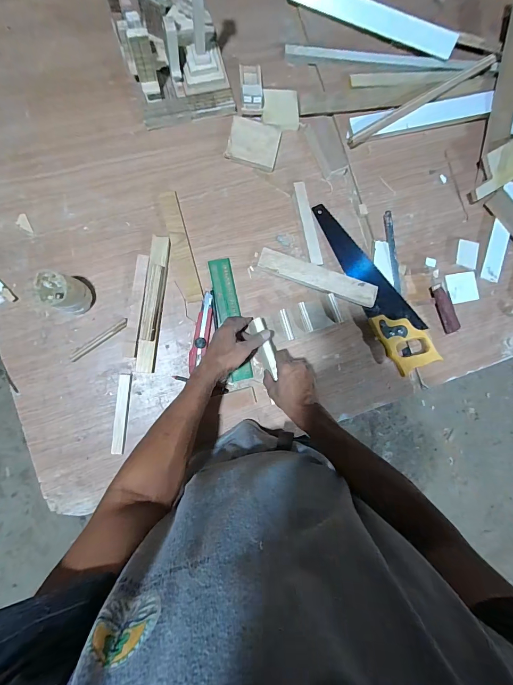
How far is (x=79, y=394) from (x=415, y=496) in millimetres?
594

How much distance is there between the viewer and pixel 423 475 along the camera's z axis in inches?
58.31

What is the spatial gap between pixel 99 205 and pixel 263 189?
1.111ft

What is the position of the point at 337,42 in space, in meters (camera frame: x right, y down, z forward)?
(0.189, -0.703, 0.753)

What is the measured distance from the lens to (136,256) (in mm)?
650

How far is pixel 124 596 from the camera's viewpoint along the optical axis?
0.223m

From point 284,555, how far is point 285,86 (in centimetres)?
86.3

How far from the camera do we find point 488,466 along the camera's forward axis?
5.024 ft

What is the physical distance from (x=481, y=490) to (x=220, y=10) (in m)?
2.013

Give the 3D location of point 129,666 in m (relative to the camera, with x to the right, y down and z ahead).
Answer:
(-0.069, 0.175, 0.174)

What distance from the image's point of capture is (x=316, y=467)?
43.8 centimetres

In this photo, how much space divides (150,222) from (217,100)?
0.293 meters

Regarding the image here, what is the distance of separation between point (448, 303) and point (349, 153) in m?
0.400

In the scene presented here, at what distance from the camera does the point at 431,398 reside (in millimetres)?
1507

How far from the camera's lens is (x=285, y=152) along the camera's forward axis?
700 millimetres

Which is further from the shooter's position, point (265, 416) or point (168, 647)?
point (265, 416)

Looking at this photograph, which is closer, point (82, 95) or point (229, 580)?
point (229, 580)

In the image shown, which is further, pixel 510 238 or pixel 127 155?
pixel 510 238

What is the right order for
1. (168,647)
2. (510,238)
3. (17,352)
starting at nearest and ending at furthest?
(168,647), (17,352), (510,238)

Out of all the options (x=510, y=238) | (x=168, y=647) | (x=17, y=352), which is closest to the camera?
(x=168, y=647)

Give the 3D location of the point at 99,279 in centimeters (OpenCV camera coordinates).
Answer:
(-31.1, -12.4, 63.7)

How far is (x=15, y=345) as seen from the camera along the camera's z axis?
0.599 metres

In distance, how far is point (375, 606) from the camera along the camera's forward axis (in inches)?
8.25
